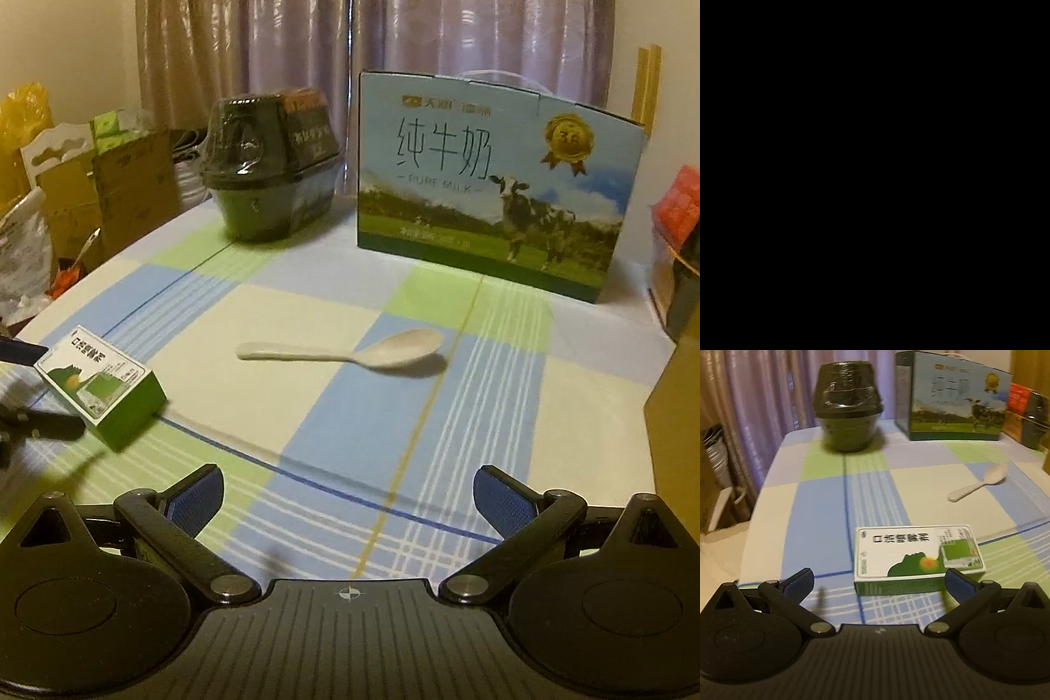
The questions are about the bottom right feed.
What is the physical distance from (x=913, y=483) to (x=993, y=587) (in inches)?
8.78

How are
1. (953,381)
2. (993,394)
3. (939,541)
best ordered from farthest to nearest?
(993,394)
(953,381)
(939,541)

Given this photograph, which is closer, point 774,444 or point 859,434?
point 859,434

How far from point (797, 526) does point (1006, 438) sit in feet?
1.931

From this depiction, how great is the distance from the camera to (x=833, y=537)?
0.217 metres

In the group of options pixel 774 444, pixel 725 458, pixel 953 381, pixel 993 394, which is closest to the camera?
pixel 953 381

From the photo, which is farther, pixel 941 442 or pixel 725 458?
pixel 725 458

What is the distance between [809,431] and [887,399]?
92.8 cm

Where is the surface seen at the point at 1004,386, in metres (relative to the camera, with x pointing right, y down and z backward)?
(0.310, -0.333, -0.320)

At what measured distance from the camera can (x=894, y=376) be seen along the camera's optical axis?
392 mm

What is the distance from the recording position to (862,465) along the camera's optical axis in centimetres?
32.6

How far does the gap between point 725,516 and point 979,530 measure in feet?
3.567

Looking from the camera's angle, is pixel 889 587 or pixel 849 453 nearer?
pixel 889 587

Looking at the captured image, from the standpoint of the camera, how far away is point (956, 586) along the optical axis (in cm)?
11.6

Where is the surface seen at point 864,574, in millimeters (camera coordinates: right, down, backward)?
(-8, 38, -153)

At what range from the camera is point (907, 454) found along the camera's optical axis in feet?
1.159

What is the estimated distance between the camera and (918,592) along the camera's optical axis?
16.7 centimetres

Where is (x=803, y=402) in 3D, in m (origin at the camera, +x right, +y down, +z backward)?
(-0.444, -0.742, -1.013)

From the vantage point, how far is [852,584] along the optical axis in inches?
6.99

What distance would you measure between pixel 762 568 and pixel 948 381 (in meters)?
0.446

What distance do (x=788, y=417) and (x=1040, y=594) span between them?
1.360m

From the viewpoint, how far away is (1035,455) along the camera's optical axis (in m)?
0.400

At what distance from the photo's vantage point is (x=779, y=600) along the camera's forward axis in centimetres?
7.6
